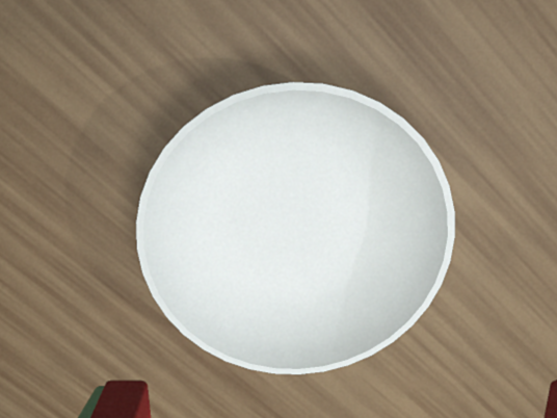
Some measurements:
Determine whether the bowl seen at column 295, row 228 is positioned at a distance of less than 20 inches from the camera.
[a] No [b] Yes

b

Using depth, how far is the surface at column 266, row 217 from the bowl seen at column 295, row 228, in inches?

0.6 inches.

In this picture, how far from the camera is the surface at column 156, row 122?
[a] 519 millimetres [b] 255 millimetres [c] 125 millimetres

b

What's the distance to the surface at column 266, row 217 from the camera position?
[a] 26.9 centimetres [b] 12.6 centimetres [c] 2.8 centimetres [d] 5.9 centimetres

a

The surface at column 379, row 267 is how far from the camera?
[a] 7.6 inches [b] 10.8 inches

b

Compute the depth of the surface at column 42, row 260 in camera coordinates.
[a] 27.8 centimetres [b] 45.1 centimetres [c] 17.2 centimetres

a

